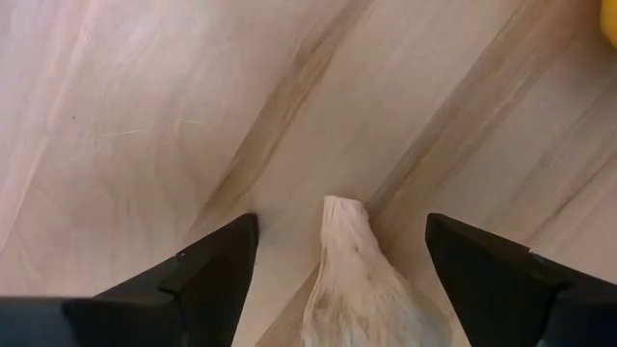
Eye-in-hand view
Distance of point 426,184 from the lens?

about 4.1in

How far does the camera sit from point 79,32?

about 2.9in

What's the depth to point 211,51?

about 3.1in

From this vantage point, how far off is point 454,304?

about 3.5in

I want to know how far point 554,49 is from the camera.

about 3.6in

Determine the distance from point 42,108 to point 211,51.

about 1.8in

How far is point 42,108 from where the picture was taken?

about 3.1in

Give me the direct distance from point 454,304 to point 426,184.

about 1.5in

